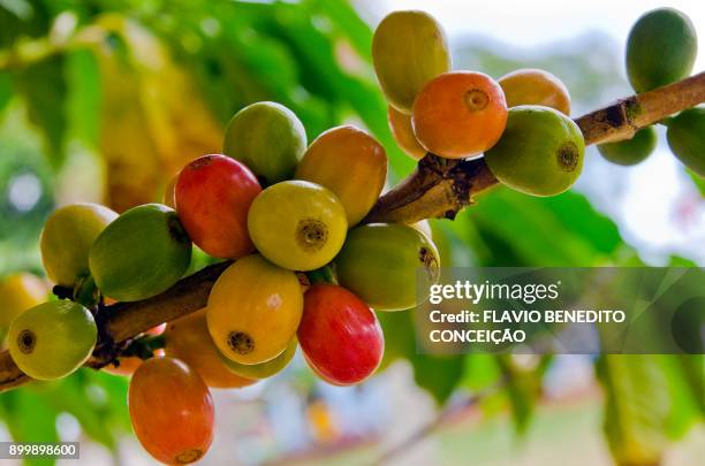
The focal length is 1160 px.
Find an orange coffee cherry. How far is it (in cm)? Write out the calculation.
Position in the image: (347, 168)
Endpoints: (320, 135), (373, 204)
Apparent span = √((373 - 320)² + (204 - 135)²) = 87 px
Physical span ≈ 1.3 cm
Depth = focal length × physical span / apparent span = 1160 × 1.3 / 87 = 17.3 cm
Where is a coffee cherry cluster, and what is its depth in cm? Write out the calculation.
Position in the image: (476, 109)
Endpoints: (372, 47), (580, 172)
Apparent span = √((580 - 372)² + (172 - 47)²) = 243 px
Physical span ≈ 3.5 cm
Depth = focal length × physical span / apparent span = 1160 × 3.5 / 243 = 16.7 cm
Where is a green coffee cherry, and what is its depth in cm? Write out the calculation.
Position in the image: (387, 265)
Endpoints: (335, 259), (439, 272)
Apparent span = √((439 - 335)² + (272 - 259)²) = 105 px
Physical span ≈ 1.5 cm
Depth = focal length × physical span / apparent span = 1160 × 1.5 / 105 = 16.6 cm
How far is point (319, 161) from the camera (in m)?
0.168
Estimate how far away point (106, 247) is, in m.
0.164
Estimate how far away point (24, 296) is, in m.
0.216
